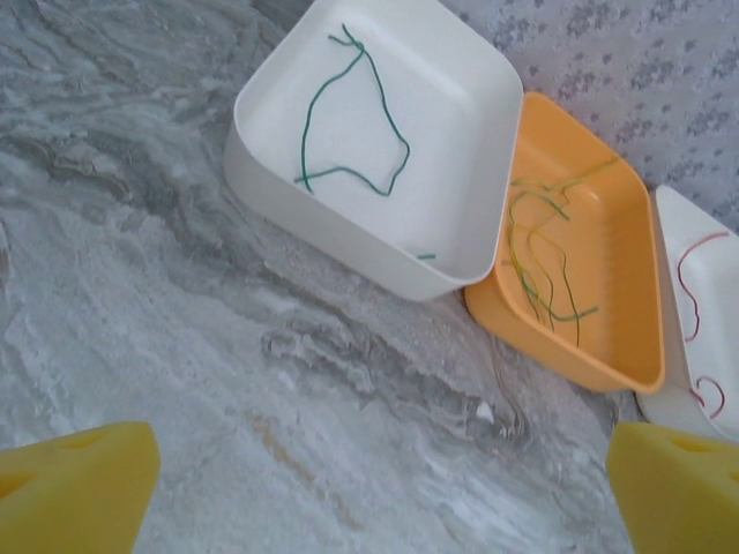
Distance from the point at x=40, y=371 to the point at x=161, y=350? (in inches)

2.7 in

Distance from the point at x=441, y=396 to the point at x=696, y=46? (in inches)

20.0 in

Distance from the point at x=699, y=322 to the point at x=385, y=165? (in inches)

22.7 in

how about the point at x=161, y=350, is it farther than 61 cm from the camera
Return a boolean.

False

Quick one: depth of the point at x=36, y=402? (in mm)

271 mm

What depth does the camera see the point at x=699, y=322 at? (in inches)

27.7 in

